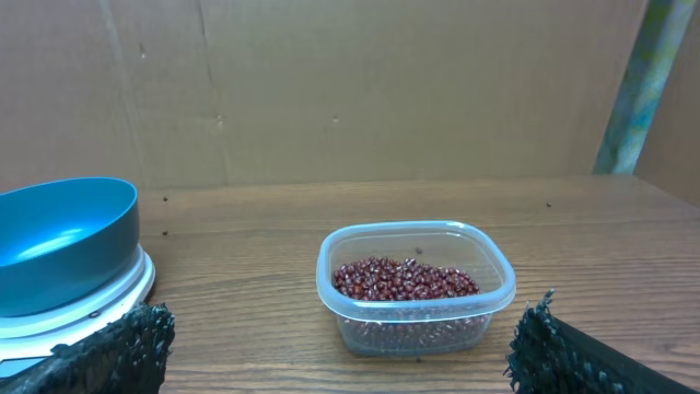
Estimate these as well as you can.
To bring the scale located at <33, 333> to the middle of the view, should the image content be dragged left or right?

right

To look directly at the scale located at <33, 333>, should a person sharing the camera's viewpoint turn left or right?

left

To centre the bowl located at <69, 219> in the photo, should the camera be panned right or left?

left

